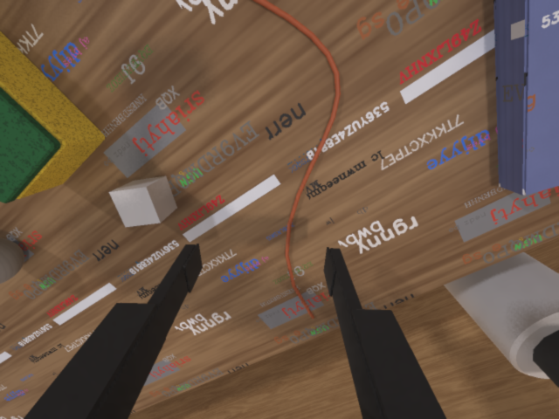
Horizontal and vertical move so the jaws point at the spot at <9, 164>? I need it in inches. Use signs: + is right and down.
-5.6, -2.3
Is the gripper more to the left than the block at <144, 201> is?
No
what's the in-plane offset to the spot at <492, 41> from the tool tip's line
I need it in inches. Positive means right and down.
5.1, -4.7
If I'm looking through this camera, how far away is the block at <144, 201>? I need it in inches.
6.0
